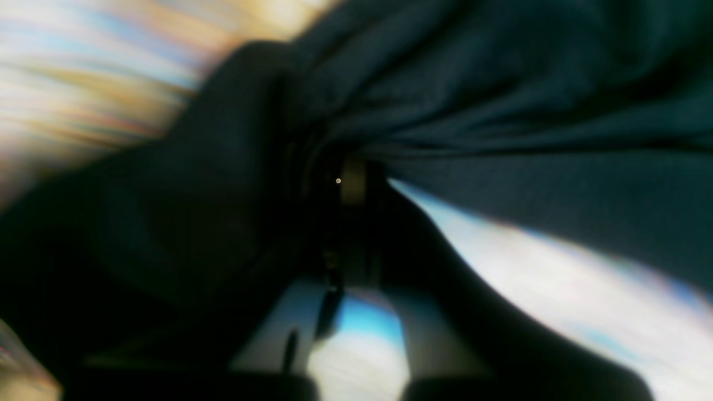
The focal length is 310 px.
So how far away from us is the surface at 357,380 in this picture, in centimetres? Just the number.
11.1
